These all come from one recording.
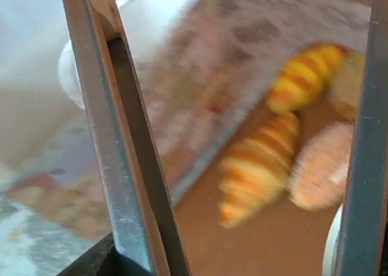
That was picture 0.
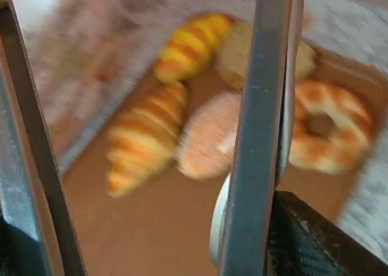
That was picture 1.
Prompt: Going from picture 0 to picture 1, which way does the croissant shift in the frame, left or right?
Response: left

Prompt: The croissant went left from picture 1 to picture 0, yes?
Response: no

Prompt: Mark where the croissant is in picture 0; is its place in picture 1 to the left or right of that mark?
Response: left

